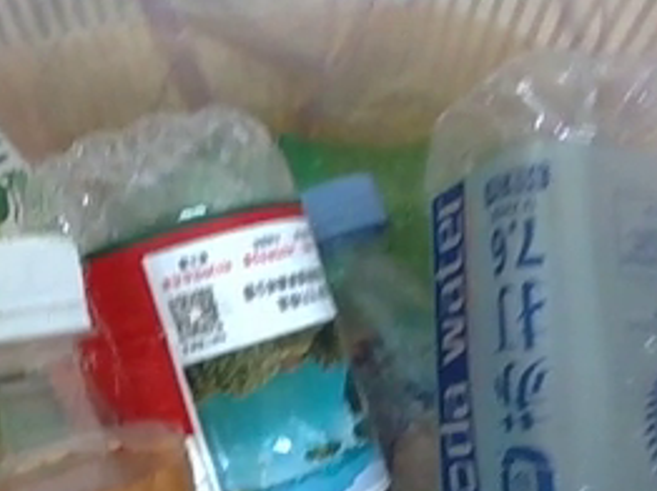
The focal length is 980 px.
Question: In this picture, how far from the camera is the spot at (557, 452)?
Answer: About 7.2 inches

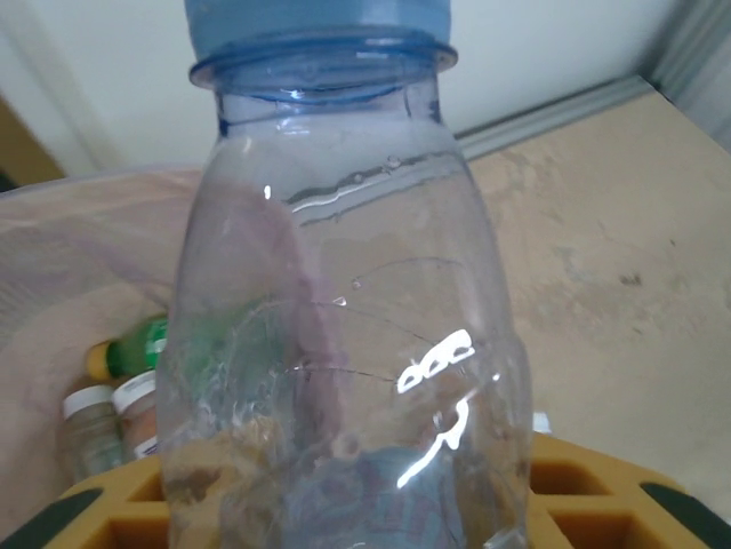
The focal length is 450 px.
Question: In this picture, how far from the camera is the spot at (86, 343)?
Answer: About 14.9 inches

